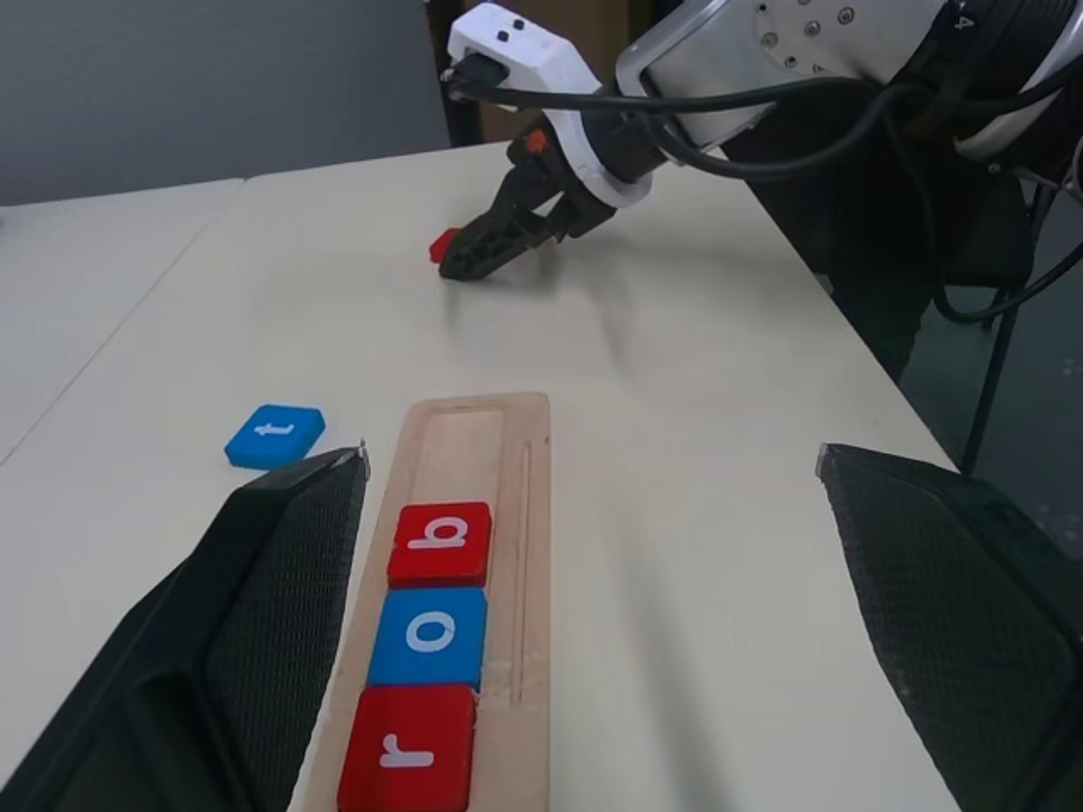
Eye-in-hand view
### Looking at the picture, what's the actual width of the block @ (430, 633)? (Unit: metres) Just the number.
0.033

### The red tile @ (442, 540) or the blue tile @ (276, 438): which one is nearer the camera?
red tile

### How wide do my fingers need to spread to hold the red tile @ (442, 540)? (Unit: metres) Just the number.
0.034

